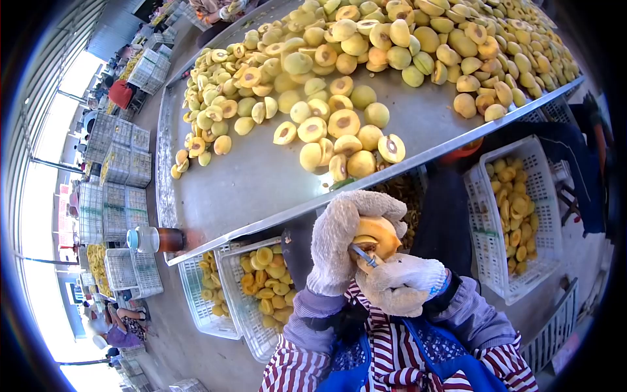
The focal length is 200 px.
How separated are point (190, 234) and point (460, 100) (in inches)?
38.16

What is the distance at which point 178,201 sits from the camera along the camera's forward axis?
711 millimetres

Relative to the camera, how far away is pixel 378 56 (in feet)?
1.356

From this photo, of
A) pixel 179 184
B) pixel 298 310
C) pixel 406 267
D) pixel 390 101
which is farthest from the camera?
pixel 179 184

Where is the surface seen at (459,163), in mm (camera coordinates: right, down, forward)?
(578, -117, 630)

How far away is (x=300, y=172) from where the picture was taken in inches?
21.24

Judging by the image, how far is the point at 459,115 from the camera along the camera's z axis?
1.263ft

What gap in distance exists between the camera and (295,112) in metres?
0.504

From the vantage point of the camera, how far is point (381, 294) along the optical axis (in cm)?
18.5

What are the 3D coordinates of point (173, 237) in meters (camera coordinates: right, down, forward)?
(-0.553, 0.176, 0.643)

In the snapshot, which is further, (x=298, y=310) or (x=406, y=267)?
(x=298, y=310)

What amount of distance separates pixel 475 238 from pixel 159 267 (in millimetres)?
2308

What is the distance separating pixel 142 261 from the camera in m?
1.245

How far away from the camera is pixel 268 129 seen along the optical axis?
1.907 ft

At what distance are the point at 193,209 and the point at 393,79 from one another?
0.799m

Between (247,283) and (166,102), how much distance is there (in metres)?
1.119

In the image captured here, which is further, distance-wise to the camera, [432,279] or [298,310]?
[298,310]

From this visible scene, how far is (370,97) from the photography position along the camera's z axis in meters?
0.455

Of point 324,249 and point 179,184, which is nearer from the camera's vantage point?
point 324,249

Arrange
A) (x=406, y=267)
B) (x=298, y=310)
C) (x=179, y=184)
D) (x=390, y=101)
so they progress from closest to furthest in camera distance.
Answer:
1. (x=406, y=267)
2. (x=298, y=310)
3. (x=390, y=101)
4. (x=179, y=184)

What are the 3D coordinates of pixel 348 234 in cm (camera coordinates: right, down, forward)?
(3.4, 4.0, 18.8)

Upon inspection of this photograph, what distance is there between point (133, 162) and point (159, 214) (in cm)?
140.6

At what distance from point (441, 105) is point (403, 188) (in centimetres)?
34.8
